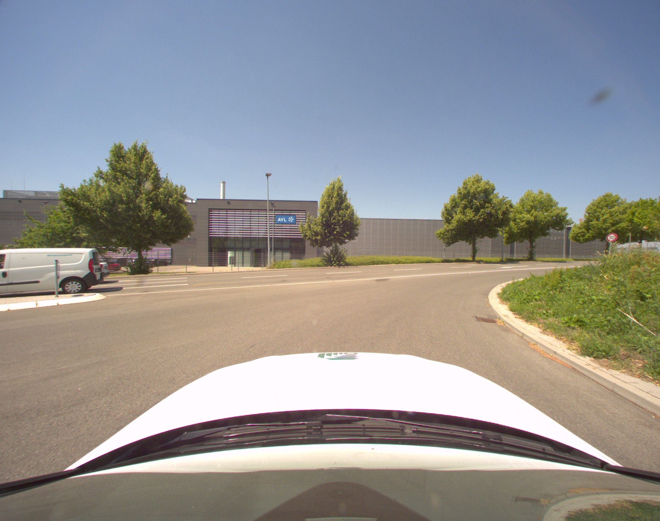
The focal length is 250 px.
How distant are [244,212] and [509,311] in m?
44.4

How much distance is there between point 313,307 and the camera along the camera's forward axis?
7.38 meters

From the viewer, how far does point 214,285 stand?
1277 cm

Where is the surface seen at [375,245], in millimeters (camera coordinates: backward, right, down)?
(-44908, 7424, -2348)

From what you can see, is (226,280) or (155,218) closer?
(226,280)

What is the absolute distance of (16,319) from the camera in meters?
6.18

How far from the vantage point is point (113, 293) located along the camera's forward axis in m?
10.2

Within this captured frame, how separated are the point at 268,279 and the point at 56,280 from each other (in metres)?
8.77

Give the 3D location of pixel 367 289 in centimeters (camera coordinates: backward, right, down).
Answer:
(-1130, 149, 136)

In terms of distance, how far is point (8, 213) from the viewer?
1744 inches

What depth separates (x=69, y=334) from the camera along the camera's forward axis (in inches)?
193

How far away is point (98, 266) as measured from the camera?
1076 cm

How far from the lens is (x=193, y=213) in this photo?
45719 millimetres

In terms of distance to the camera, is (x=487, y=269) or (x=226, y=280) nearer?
(x=226, y=280)

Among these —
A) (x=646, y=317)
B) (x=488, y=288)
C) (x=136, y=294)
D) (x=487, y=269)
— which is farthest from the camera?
(x=487, y=269)

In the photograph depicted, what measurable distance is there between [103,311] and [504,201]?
33.9m

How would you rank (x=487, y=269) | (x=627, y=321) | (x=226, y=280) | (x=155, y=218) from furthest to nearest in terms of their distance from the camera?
1. (x=487, y=269)
2. (x=155, y=218)
3. (x=226, y=280)
4. (x=627, y=321)

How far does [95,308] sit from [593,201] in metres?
57.3

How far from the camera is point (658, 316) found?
4.74 meters

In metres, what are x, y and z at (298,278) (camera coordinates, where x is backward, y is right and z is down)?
(-15.30, -2.22, 1.22)

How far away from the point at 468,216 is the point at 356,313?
25.5 m

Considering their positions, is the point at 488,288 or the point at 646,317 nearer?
the point at 646,317

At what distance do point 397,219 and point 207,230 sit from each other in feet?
110
